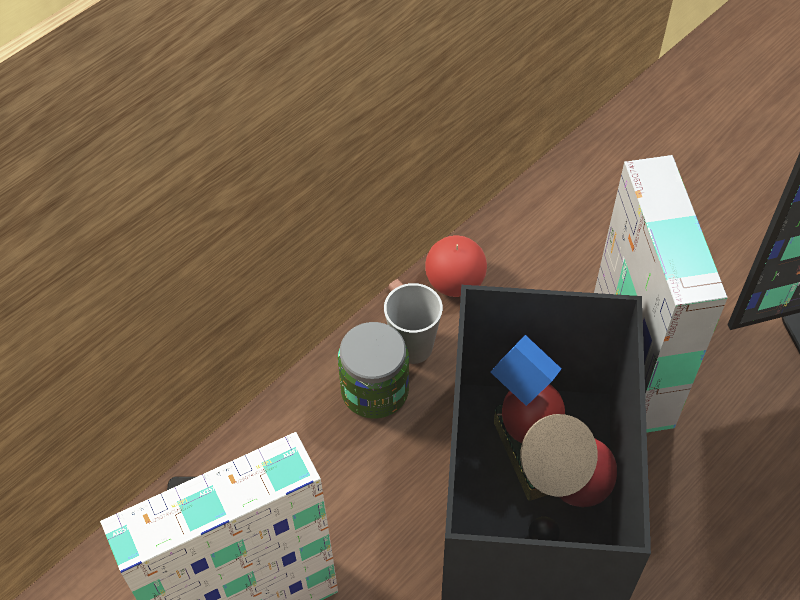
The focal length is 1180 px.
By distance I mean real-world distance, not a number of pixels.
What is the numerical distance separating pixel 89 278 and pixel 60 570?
415 mm

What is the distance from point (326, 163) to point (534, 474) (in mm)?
763

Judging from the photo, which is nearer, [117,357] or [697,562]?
[697,562]

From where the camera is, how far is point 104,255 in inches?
62.90

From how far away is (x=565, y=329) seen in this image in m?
1.371

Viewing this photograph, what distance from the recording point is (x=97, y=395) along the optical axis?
5.891 ft

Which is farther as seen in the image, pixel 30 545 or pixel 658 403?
pixel 30 545

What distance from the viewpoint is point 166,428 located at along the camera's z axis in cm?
201.8

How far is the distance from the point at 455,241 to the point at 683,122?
442mm

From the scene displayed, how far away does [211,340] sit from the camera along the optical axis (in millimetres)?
1949

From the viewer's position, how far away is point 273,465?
1104 millimetres

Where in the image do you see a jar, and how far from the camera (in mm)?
[373,370], 1397 mm

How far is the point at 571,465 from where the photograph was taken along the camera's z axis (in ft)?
4.262

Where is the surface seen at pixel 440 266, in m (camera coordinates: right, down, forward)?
(0.052, -0.043, 1.523)

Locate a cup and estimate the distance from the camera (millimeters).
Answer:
(414, 315), 1518 millimeters

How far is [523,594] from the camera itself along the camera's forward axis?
4.173ft

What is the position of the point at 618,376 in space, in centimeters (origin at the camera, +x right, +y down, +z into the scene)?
(26.2, 9.2, 141.7)

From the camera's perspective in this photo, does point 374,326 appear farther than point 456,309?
No

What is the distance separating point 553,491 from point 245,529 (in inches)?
14.36
